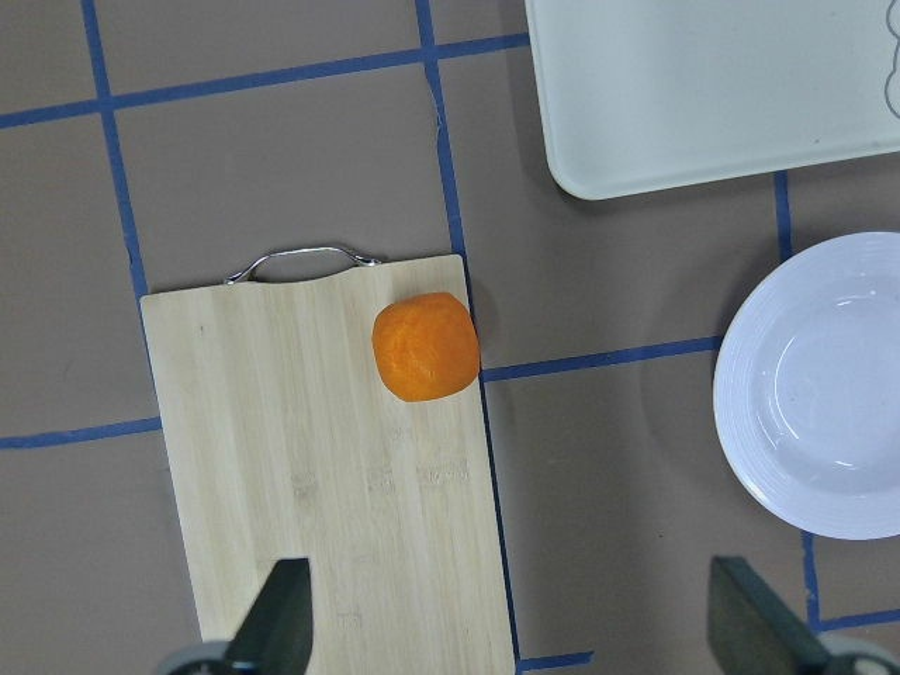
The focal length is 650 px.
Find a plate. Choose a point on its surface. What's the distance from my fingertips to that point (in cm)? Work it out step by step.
Where the fingertips would meet: at (504, 573), depth ≈ 16.0 cm
Plate: at (807, 369), depth ≈ 48.5 cm
Forward = object depth - fingertip depth = 48.5 - 16.0 = 32.5 cm
Right of the fingertips ≈ 25.1 cm
Down from the fingertips ≈ -3.6 cm
Total distance = sqrt(forward^2 + right^2 + down^2) = sqrt(32.5^2 + 25.1^2 + (-3.6)^2) = 41.2 cm
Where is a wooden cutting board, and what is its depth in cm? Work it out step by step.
Location: (298, 460)
Edge pixels: (178, 504), (489, 463)
Apparent span = sqrt((489 - 178)^2 + (504 - 463)^2) = 314 px
True span ≈ 24.0 cm
Distance from the camera = focal length * true span / apparent span = 650 * 24.0 / 314 = 49.7 cm
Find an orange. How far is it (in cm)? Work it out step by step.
Location: (423, 333)
Edge pixels: (413, 298), (438, 397)
Apparent span = sqrt((438 - 413)^2 + (397 - 298)^2) = 102 px
True span ≈ 6.7 cm
Distance from the camera = focal length * true span / apparent span = 650 * 6.7 / 102 = 42.7 cm
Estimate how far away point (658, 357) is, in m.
0.493
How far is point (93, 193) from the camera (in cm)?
48.1
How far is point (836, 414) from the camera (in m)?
0.491
